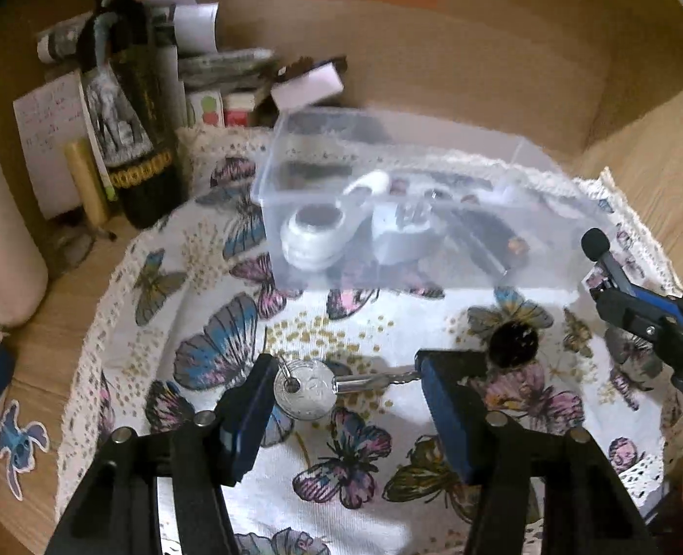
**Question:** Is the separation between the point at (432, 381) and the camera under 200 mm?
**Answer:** yes

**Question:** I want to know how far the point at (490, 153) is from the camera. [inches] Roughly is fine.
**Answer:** around 12 in

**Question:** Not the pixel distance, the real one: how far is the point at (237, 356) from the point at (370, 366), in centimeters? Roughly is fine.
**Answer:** around 7 cm

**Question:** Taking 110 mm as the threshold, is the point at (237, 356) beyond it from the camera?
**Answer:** yes

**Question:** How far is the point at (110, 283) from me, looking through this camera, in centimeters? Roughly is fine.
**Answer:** around 19 cm

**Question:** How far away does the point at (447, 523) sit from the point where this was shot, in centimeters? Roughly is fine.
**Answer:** around 10 cm

